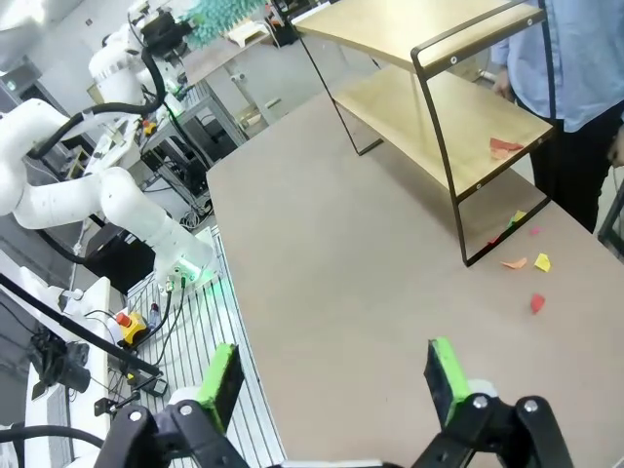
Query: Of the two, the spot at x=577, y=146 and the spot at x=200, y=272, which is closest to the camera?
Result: The spot at x=577, y=146
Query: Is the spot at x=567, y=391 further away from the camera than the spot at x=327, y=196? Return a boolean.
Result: False
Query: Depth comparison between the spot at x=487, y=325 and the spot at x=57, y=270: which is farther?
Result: The spot at x=57, y=270
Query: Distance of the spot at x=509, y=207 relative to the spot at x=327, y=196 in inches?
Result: 15.2 in
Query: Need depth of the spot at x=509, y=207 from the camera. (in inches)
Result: 21.5 in
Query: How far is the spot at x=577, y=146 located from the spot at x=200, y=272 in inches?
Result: 41.9 in
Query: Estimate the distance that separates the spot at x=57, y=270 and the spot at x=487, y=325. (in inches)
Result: 157.9 in
